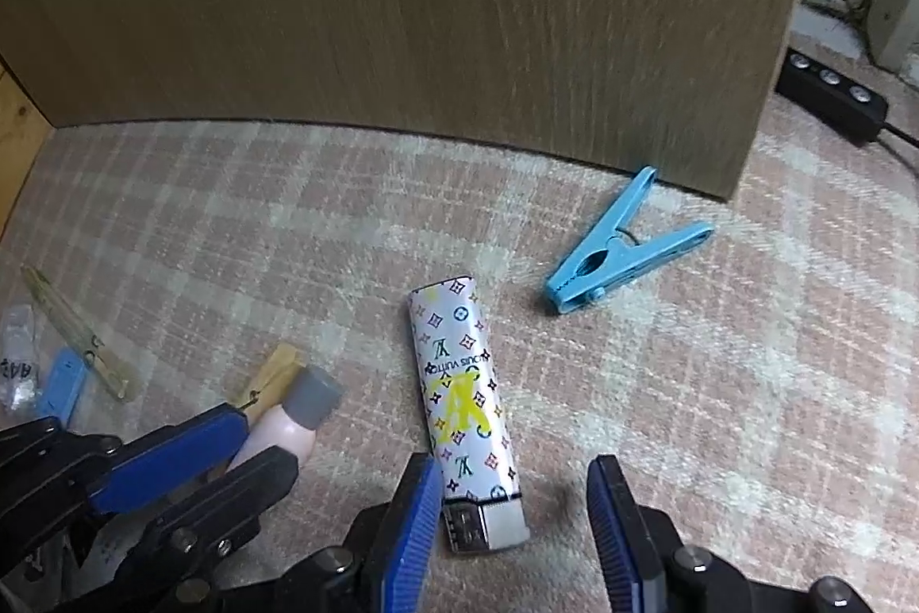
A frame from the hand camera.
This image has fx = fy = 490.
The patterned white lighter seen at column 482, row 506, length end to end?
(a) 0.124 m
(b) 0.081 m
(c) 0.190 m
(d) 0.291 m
b
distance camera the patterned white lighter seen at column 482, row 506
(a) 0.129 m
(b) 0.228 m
a
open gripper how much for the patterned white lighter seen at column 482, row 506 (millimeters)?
22 mm
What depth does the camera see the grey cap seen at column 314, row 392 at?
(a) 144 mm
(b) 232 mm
a
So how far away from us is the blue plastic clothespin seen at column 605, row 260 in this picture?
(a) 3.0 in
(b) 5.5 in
b
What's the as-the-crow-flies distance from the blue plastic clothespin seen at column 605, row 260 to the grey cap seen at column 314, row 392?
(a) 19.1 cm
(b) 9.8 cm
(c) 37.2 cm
b
